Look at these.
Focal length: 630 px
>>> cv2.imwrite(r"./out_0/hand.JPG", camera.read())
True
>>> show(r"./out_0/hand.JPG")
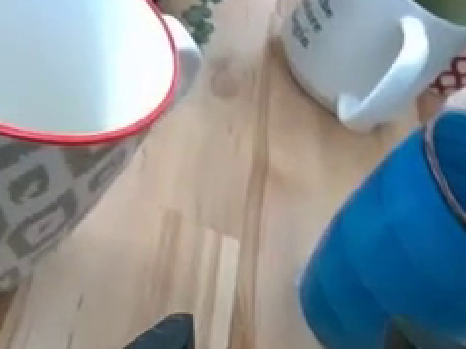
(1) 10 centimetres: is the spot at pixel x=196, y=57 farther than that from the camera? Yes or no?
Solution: yes
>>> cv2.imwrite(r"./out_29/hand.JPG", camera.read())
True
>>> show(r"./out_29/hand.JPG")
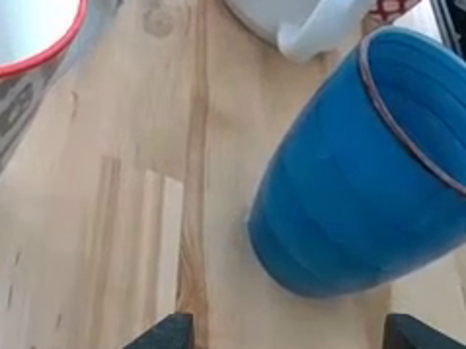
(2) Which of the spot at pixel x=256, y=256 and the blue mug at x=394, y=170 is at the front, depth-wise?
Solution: the blue mug at x=394, y=170
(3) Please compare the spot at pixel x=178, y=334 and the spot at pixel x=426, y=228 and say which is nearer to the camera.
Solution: the spot at pixel x=178, y=334
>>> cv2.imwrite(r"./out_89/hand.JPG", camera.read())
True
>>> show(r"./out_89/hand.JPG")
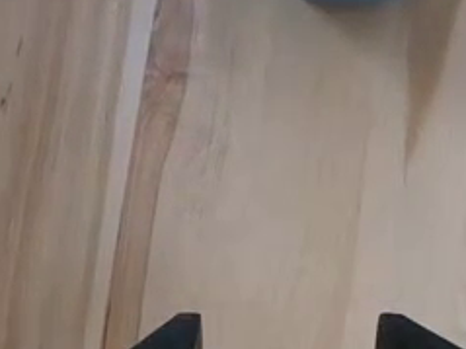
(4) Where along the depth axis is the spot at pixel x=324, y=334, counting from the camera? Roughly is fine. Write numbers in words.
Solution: twenty-three centimetres
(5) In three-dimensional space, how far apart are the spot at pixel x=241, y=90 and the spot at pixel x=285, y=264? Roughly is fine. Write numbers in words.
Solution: seven centimetres
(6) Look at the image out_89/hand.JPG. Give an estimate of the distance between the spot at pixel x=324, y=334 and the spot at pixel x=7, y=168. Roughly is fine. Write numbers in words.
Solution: thirteen centimetres
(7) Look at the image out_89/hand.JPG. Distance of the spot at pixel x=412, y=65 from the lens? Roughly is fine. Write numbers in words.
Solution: twenty-five centimetres
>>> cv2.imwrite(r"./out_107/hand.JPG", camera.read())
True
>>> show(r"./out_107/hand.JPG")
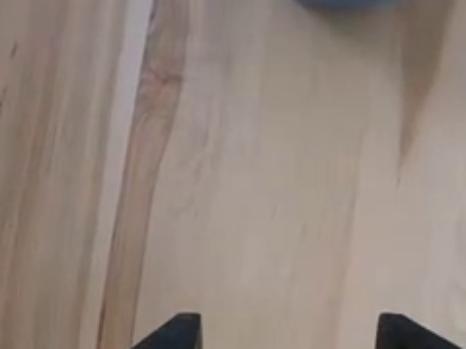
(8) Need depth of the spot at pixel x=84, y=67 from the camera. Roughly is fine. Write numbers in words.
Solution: twenty-three centimetres
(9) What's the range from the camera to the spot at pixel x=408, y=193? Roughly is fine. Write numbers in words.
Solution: twenty-five centimetres
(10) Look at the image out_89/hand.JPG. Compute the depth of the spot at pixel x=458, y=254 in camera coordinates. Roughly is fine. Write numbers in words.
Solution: twenty-four centimetres
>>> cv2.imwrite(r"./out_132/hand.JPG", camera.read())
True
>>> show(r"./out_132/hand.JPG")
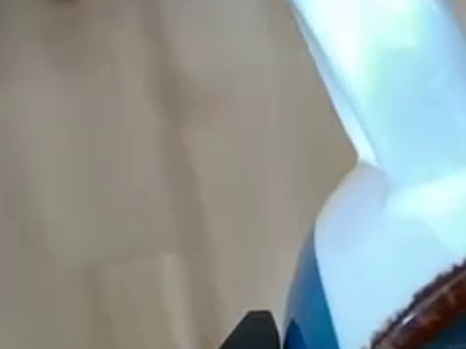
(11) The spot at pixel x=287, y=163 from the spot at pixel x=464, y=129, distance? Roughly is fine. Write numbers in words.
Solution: fifteen centimetres
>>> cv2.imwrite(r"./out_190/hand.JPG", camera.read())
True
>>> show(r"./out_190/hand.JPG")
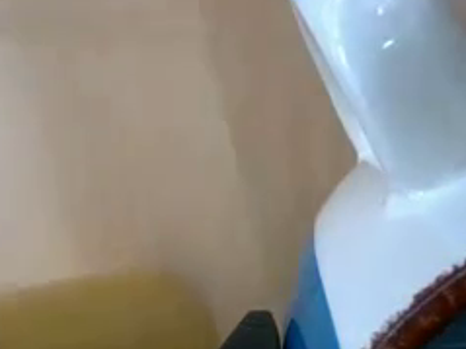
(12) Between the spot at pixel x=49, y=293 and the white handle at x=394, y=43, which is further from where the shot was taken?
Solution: the spot at pixel x=49, y=293
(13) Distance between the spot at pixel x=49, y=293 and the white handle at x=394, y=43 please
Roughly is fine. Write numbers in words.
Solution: fifteen centimetres
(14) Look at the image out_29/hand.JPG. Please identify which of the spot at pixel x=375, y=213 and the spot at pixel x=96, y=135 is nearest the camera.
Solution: the spot at pixel x=375, y=213
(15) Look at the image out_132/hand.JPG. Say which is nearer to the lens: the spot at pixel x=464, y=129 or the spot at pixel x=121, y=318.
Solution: the spot at pixel x=464, y=129
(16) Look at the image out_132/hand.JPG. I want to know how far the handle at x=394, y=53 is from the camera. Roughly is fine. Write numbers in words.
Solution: eight centimetres
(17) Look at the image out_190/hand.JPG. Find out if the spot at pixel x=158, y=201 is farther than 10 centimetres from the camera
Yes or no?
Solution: yes
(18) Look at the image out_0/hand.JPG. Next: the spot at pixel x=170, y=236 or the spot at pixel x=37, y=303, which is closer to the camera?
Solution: the spot at pixel x=37, y=303
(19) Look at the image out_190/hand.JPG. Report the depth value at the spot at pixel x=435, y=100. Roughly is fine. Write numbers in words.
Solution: eight centimetres
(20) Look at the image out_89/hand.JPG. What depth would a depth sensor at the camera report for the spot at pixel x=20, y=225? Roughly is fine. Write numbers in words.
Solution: twenty-two centimetres
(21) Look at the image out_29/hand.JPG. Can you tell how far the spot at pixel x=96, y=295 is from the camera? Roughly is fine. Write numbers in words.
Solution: twenty-four centimetres
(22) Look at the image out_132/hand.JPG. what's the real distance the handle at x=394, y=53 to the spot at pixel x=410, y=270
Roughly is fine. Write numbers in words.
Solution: three centimetres
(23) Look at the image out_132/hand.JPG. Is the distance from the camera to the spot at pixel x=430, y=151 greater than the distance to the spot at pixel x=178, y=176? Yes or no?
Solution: no
